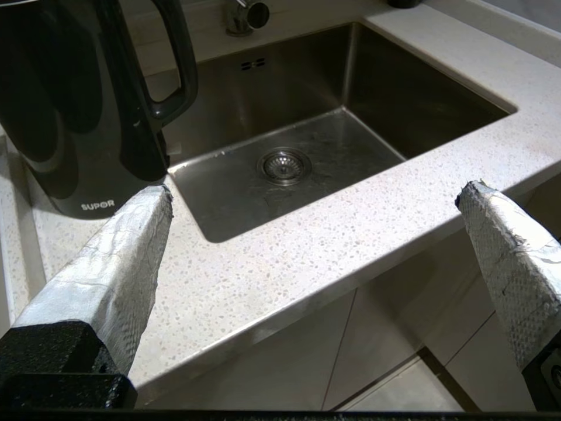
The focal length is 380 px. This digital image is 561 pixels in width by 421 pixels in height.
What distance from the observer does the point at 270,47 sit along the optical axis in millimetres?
741

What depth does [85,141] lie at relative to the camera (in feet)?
1.174

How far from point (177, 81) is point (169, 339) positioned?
0.494 metres

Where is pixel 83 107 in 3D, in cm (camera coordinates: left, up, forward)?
(17.5, 9.1, 33.7)

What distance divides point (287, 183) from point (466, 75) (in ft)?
1.219

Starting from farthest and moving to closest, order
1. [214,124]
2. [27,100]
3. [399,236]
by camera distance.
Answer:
[214,124] > [399,236] > [27,100]

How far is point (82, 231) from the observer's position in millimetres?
411

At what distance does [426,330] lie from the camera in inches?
34.56

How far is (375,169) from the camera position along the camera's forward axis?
2.629 ft

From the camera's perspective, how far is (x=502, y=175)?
0.470m

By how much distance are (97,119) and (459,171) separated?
0.413m

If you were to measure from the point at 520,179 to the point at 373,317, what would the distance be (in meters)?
0.275

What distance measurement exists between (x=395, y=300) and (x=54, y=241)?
459mm

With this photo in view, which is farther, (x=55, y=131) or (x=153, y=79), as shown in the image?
(x=153, y=79)

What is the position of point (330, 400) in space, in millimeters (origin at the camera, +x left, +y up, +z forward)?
(-116, -442, 870)

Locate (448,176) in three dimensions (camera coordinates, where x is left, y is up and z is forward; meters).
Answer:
(-0.208, 0.041, 0.467)

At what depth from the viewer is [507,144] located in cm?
51.2

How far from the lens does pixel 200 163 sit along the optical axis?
2.641 feet

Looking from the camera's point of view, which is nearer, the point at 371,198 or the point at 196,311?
the point at 196,311

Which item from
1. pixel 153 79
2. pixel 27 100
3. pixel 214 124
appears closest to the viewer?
pixel 27 100

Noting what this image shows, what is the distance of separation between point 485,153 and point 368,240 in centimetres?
22.8

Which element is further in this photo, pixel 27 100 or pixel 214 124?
pixel 214 124

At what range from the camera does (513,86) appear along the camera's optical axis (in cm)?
60.9
